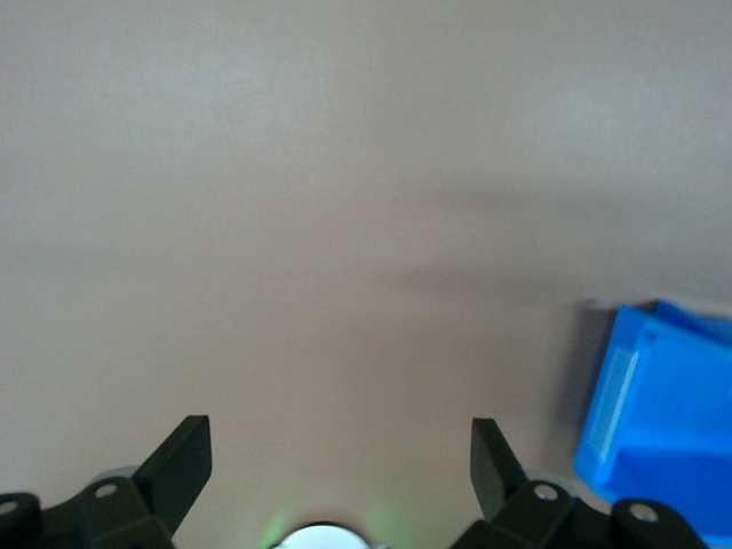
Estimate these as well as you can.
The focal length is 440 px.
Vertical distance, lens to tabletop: 51.8 centimeters
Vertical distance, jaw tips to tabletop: 37.8 centimeters
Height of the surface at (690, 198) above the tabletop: 0.0 centimeters
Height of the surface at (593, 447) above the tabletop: 3.5 centimeters
